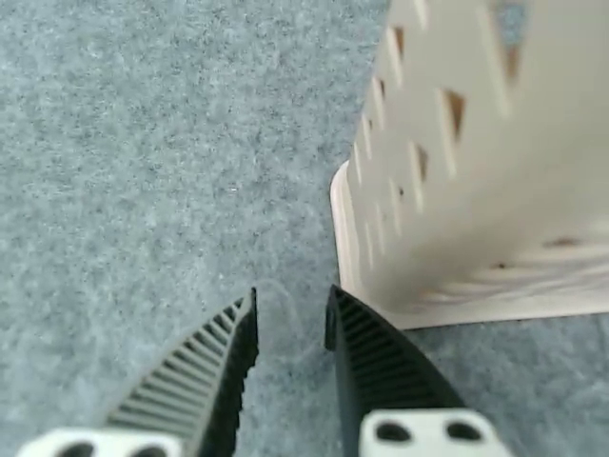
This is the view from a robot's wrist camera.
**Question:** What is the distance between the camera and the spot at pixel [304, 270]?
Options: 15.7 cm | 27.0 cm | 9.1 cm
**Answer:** 15.7 cm

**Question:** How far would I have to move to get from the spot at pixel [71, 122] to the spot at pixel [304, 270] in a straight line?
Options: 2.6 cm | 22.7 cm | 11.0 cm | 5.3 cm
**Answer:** 11.0 cm

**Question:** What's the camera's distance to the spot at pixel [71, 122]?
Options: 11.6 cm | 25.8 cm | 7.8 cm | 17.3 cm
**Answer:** 17.3 cm

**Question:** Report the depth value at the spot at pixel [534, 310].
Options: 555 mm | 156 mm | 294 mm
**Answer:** 156 mm

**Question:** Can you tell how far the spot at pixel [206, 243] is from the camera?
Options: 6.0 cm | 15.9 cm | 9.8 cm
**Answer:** 15.9 cm

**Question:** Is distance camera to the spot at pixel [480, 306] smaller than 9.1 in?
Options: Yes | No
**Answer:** Yes

